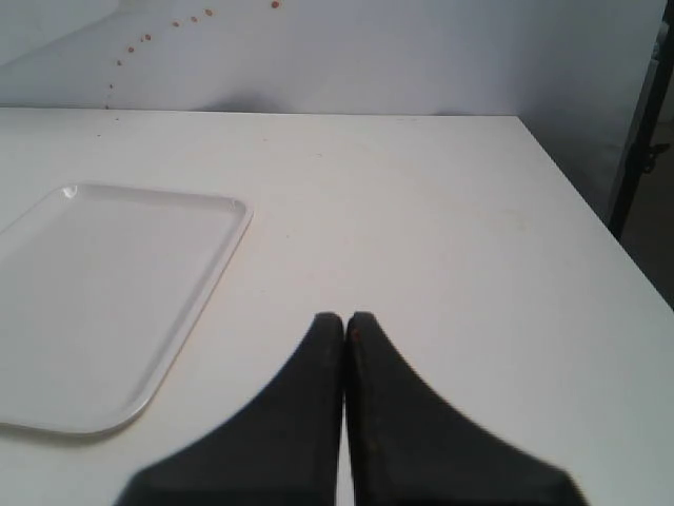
The Euclidean distance from the gripper fingertips to the tray at pixel x=105, y=290 is 34.0 cm.
